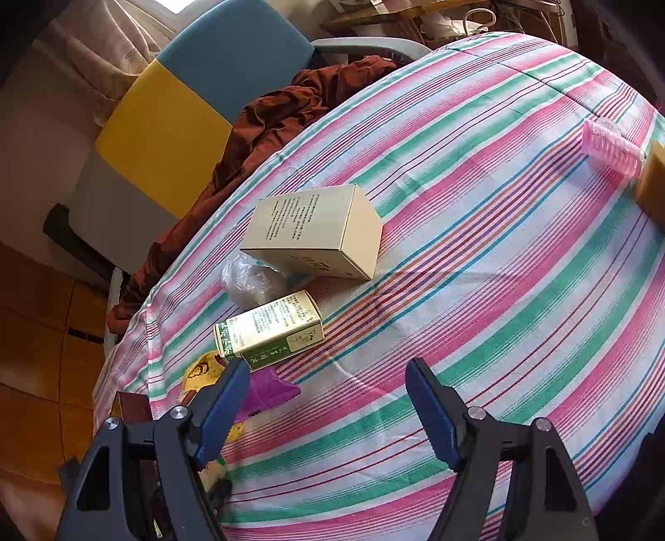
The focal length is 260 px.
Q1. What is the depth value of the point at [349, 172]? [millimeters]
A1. 231 millimeters

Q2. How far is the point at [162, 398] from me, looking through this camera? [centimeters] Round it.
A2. 29 centimeters

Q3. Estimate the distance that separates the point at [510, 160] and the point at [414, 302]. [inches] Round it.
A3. 6 inches

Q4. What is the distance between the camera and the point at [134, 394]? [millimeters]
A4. 285 millimeters

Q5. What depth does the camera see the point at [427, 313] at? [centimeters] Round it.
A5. 15 centimeters

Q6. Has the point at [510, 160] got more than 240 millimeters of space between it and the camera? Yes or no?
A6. no

